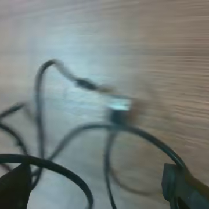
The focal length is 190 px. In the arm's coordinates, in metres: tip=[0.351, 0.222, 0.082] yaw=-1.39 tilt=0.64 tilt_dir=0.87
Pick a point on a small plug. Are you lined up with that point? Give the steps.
Small plug: at (118, 107)
Going straight down, the gripper lands at: (142, 145)
Error right in the image ≈ -0.023 m
Error up in the image ≈ 0.036 m
Image right, in the arm's axes = (cos(yaw), sin(yaw)) = (cos(-1.39), sin(-1.39)) = (0.180, -0.984)
Image up, in the arm's axes = (-sin(yaw), cos(yaw)) = (0.984, 0.180)
Move = error right × image right + error up × image up = -0.023 × (0.180, -0.984) + 0.036 × (0.984, 0.180) = (0.031, 0.029) m
Goal = tip + move = (0.351, 0.222) + (0.031, 0.029) = (0.382, 0.251) m
Length of the move = √(0.031² + 0.029²) = 0.042 m
Lined up (within 0.02 m)? 0.042 ≥ 0.02, so no
